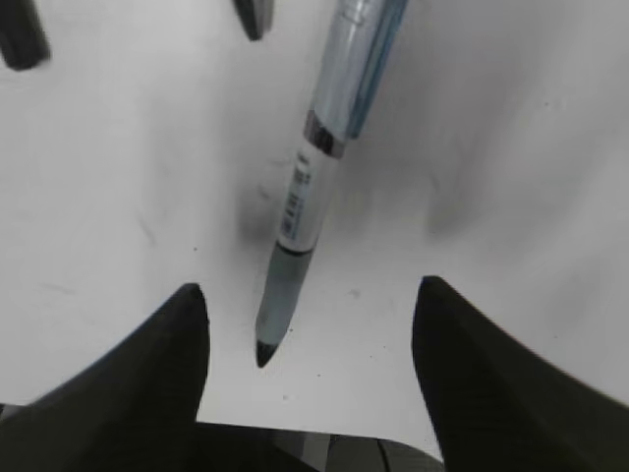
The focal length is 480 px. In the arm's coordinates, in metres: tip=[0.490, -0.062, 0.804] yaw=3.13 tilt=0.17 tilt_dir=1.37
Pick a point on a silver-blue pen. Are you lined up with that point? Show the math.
Silver-blue pen: pixel (314, 188)
Going straight down, the gripper lands at: (313, 257)
Gap right in the image ≈ 0.001 m
Gap up in the image ≈ 0.024 m
Image right, in the arm's axes = (cos(yaw), sin(yaw)) = (cos(3.13), sin(3.13)) = (-1.000, 0.012)
Image up, in the arm's axes = (-sin(yaw), cos(yaw)) = (-0.012, -1.000)
Move = gap right · image right + gap up · image up = 0.001 · (-1.000, 0.012) + 0.024 · (-0.012, -1.000) = (-0.001, -0.024) m
Target = tip + move = (0.490, -0.062) + (-0.001, -0.024) = (0.489, -0.086) m
Distance to move = √((-0.001)² + (-0.024)²) = 0.024 m
Lined up (within 0.02 m)? 0.024 ≥ 0.02, so no
